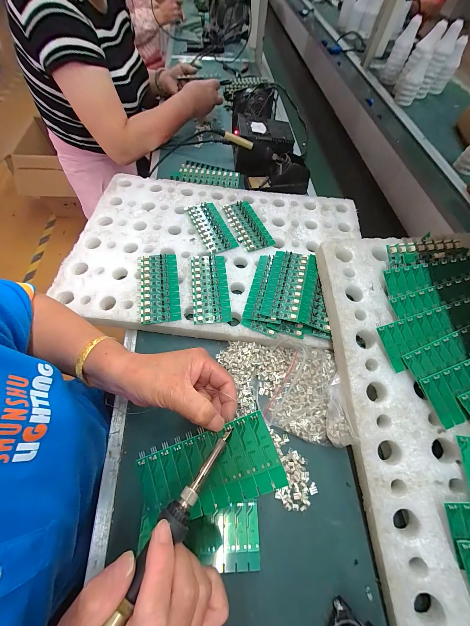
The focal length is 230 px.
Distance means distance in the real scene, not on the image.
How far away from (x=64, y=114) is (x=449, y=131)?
126.1 cm

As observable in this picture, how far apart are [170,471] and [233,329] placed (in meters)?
0.210

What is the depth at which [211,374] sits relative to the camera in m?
0.238

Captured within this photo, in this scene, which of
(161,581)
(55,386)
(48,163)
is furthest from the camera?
(48,163)

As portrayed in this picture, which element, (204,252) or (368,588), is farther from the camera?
(204,252)

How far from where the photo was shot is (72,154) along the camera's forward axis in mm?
770

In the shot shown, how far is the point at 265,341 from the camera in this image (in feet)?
1.256

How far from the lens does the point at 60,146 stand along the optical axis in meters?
0.757

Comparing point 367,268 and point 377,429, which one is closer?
point 377,429

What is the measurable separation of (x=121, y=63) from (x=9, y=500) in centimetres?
96.2

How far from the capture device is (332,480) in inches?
12.48

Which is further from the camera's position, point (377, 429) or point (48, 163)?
point (48, 163)

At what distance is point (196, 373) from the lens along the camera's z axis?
23.2 centimetres

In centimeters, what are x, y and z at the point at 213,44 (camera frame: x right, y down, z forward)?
(-10.1, -127.3, 111.1)

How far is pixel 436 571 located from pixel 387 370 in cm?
20.4

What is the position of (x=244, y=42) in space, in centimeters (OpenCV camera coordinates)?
(4.3, -120.0, 104.0)

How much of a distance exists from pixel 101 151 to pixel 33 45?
0.252 m

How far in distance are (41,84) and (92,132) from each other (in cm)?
13.2

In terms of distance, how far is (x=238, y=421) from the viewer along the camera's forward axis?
219 mm

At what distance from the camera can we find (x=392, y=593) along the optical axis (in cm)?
24.5

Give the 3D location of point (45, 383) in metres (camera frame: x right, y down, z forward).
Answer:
(-0.181, 0.067, 0.224)

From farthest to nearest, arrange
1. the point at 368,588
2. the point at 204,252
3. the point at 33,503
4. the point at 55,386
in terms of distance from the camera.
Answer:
1. the point at 204,252
2. the point at 368,588
3. the point at 55,386
4. the point at 33,503

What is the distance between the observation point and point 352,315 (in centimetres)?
34.1
